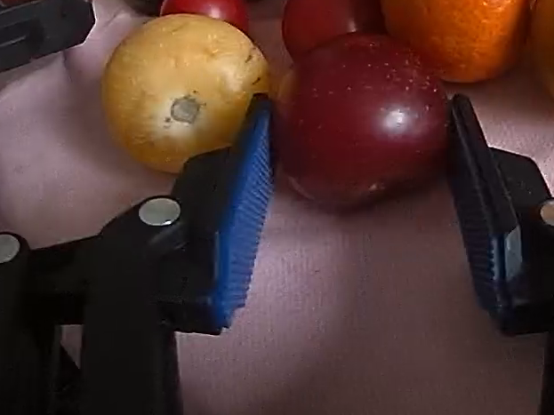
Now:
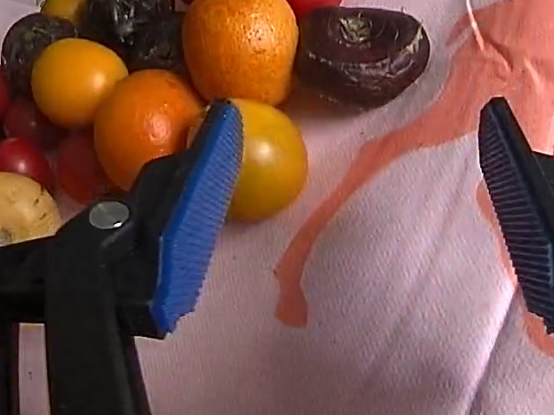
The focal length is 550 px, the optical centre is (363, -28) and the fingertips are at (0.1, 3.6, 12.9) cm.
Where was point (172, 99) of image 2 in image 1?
out of view
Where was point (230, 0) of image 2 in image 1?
out of view
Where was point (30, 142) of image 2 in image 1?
out of view
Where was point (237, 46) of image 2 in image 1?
out of view
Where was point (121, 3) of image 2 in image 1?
out of view
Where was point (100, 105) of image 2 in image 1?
out of view
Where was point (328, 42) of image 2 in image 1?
out of view
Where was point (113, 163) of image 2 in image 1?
[418, 13]
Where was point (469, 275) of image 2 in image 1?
out of view
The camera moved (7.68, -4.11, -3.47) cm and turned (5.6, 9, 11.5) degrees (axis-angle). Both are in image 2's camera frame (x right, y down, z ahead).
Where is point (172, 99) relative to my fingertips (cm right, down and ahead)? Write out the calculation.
Match in image 1: out of view, so can't triangulate
Estimated depth ≈ 16.7 cm
Right of the camera ≈ -6.2 cm
Down from the camera ≈ 4.1 cm
Offset = (right, down, depth) - fingertips = (-6.2, 4.1, 16.7) - (0.1, 3.6, 12.9) = (-6.3, 0.5, 3.8) cm
Between the fingers? no
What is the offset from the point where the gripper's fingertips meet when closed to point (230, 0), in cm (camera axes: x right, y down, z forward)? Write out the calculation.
Match in image 1: out of view, so can't triangulate
Estimated depth ≈ 17.6 cm
Right of the camera = (x - centre x) · depth / focal length = (230 - 363) · 17.6 / 550 = -4.3 cm
Down from the camera = (y - centre y) · depth / focal length = (0 - (-28)) · 17.6 / 550 = 0.9 cm
Offset = (right, down, depth) - fingertips = (-4.3, 0.9, 17.6) - (0.1, 3.6, 12.9) = (-4.4, -2.7, 4.7) cm
Between the fingers? no
